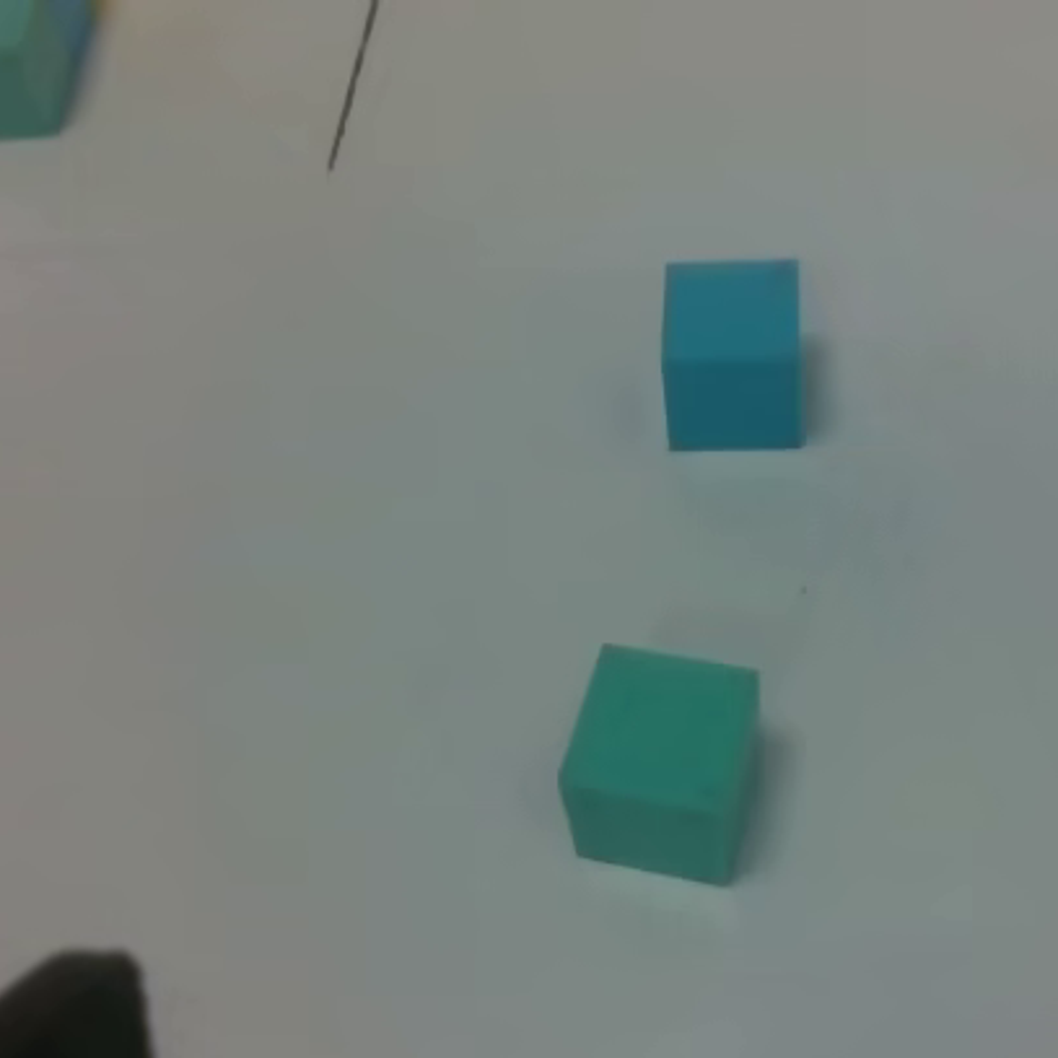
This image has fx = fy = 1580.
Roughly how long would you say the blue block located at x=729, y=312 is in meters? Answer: Estimated 0.054 meters.
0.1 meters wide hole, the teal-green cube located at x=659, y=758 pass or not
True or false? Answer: true
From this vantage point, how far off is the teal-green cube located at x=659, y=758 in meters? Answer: Around 0.365 meters.
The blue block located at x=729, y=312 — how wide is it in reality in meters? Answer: It measures about 0.038 meters.
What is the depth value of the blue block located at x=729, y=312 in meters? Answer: That's 0.459 meters.
